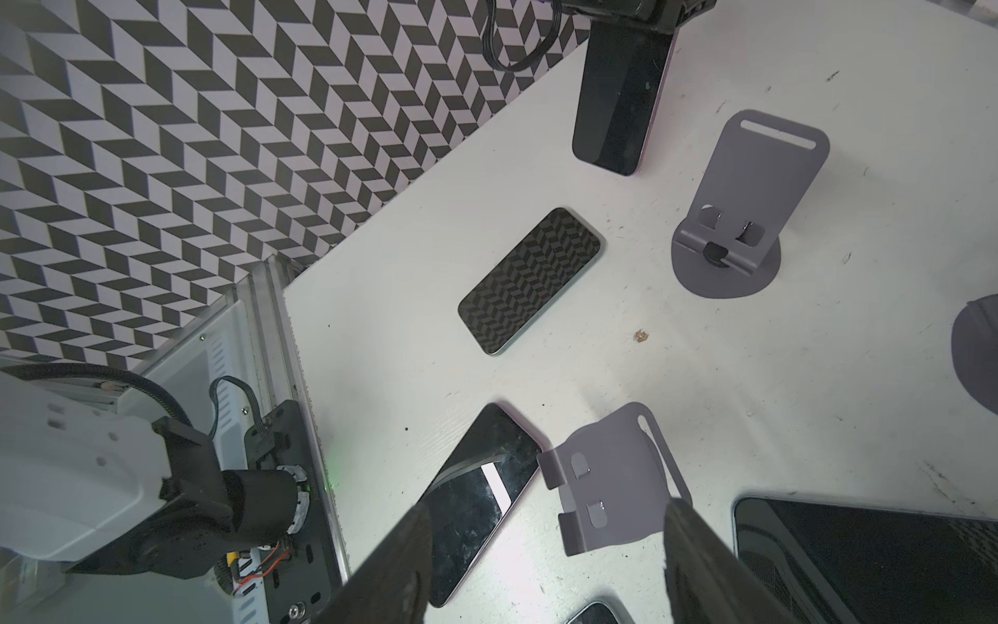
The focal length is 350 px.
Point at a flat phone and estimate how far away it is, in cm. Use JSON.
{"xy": [474, 502], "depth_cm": 29.7}
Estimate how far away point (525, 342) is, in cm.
33.2
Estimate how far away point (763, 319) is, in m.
0.274
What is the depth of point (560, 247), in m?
0.347
